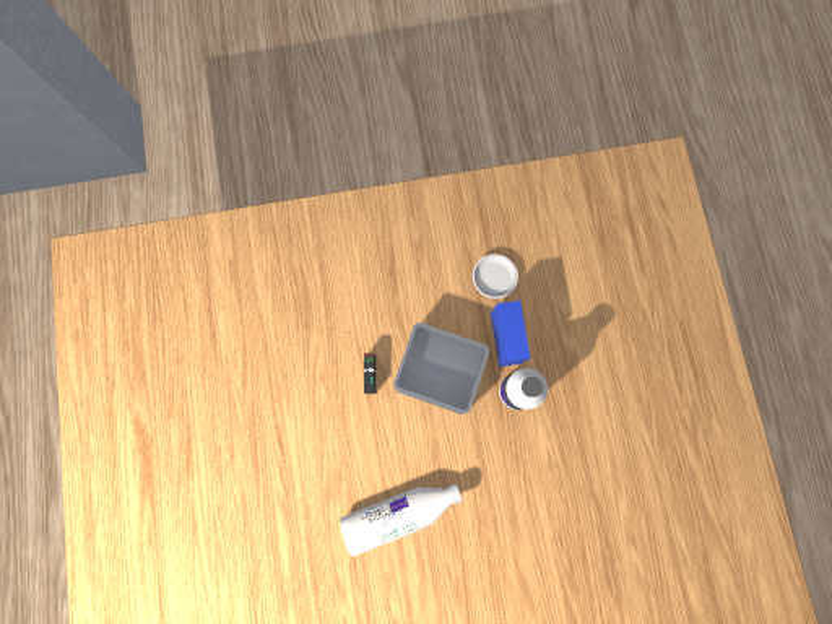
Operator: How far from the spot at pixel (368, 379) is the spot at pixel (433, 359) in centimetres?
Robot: 11.9 centimetres
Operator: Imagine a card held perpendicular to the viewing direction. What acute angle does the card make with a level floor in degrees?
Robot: 11°
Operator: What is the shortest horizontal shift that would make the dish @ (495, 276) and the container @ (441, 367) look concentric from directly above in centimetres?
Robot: 18.9 centimetres
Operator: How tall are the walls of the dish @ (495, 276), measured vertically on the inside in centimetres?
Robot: 1.3 centimetres
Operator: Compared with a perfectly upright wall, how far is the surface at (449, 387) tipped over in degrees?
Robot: 90°
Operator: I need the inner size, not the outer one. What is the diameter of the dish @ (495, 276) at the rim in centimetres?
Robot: 7.3 centimetres
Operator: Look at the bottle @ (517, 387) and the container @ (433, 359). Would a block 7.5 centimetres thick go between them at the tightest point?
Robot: no
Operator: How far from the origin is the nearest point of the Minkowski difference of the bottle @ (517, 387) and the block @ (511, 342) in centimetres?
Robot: 1.5 centimetres
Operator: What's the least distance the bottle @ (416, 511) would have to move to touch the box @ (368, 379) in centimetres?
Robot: 16.6 centimetres
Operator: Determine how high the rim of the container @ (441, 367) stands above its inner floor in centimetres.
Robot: 5.8 centimetres
